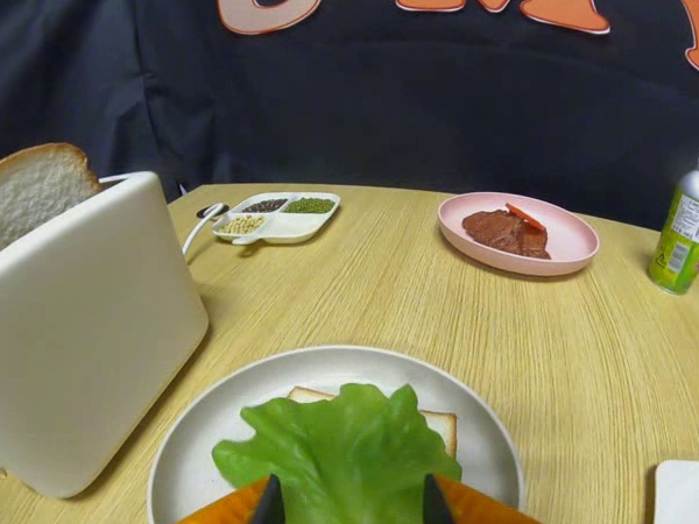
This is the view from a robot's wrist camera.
- At which pixel can you see a cream toaster, and how far away, in metres?
- (53, 341), 0.154 m
- Which is further off, point (224, 294) or the table seen at (623, 359)?
- Farther: point (224, 294)
- What's the depth of point (115, 144) in this frame in metres?
- 0.805 m or so.
- Give the pixel coordinates of the big white plate.
- (192, 464)
